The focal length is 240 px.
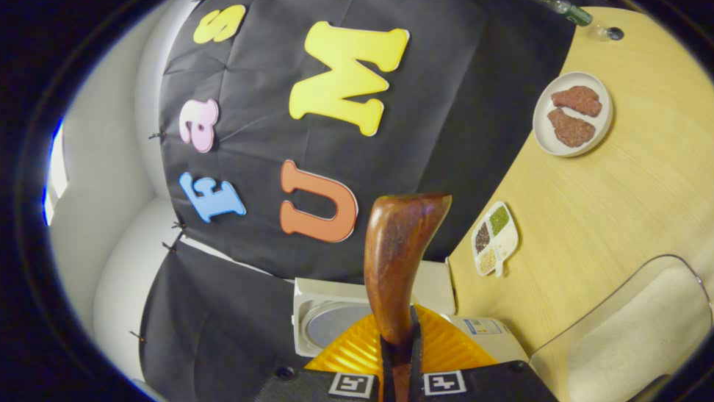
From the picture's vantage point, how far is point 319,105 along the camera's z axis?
24.02 inches

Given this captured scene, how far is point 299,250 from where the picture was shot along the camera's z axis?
2.845 ft

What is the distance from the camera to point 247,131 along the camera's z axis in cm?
69.4

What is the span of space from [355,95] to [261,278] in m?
0.866

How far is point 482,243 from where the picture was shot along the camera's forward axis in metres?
0.520

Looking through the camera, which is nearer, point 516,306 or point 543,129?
point 516,306

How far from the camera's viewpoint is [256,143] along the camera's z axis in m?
0.710

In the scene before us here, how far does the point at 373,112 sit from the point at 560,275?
0.594 metres

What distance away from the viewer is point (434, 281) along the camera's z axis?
0.562 meters

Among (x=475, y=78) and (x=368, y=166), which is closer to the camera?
(x=475, y=78)

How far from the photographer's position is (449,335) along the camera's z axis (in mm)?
84

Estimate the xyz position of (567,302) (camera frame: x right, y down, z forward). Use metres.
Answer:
(0.303, 0.169, 0.206)

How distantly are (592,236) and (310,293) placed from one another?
1.354 ft

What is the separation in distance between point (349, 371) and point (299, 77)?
720 mm

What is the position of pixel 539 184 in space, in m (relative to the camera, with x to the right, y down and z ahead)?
(0.372, -0.045, 0.377)

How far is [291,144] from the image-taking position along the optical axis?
69.0 cm

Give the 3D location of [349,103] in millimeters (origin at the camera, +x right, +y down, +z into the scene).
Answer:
(-30, -300, 589)

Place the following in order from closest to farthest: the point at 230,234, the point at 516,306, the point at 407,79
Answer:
1. the point at 516,306
2. the point at 407,79
3. the point at 230,234

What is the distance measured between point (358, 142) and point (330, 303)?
0.491 meters

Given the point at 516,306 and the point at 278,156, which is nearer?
the point at 516,306

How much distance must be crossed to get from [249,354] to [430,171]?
1011 mm

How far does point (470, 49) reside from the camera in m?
0.406

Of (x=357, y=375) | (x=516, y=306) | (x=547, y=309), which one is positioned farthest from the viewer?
(x=516, y=306)
